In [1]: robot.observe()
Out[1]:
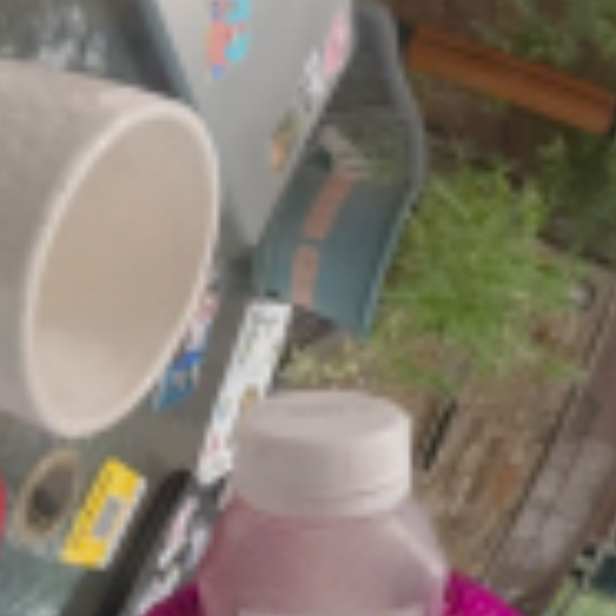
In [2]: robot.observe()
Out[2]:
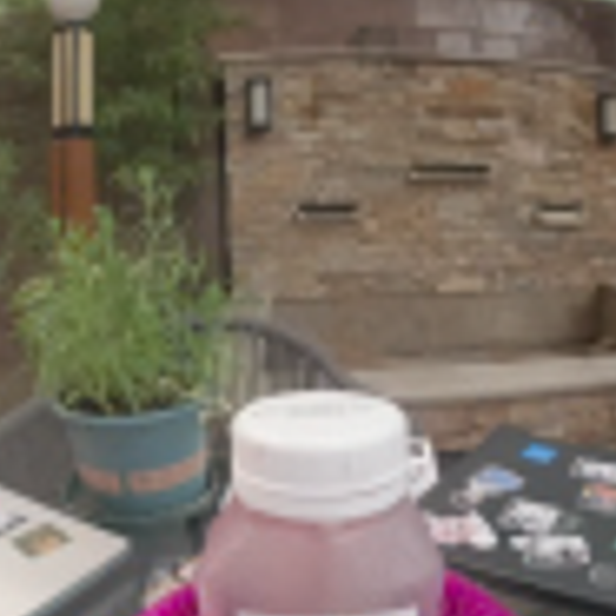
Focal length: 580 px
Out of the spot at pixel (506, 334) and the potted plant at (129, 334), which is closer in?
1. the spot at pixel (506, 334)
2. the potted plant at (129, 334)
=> 2
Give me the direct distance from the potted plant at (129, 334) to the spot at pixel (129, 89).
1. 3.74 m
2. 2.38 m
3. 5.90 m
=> 2
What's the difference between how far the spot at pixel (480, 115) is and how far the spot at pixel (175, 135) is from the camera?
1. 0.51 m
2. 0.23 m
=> 1
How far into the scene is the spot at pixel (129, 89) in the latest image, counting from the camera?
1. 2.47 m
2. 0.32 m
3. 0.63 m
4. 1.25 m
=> 1
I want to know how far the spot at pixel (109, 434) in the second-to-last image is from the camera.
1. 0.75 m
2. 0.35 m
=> 2
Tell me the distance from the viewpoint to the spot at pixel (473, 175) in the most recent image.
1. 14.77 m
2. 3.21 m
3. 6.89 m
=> 2
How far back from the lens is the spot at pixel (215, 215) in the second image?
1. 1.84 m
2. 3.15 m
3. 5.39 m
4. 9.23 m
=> 2
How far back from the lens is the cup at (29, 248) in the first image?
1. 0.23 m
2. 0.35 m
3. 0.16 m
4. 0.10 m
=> 4
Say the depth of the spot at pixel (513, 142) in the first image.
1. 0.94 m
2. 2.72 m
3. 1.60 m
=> 2
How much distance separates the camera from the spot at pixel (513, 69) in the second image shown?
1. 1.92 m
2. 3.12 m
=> 2
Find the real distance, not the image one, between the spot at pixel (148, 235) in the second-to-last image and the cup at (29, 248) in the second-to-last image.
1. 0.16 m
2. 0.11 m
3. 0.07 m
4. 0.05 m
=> 3
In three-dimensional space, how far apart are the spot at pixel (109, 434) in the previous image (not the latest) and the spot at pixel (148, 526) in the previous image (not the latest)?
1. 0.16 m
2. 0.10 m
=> 1
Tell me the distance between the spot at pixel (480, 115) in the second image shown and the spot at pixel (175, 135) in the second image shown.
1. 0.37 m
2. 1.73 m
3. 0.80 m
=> 2
